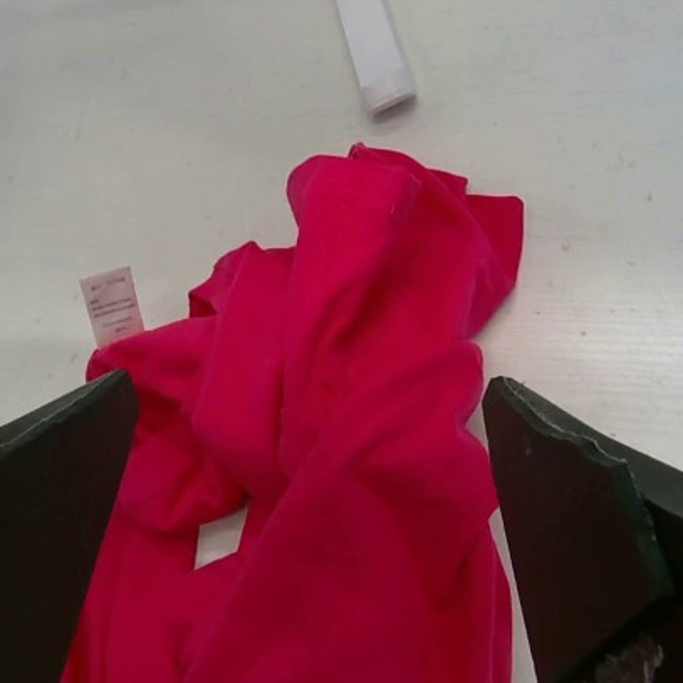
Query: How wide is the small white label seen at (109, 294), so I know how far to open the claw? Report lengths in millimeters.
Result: 23 millimeters
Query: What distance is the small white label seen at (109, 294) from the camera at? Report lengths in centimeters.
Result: 31.8 centimeters
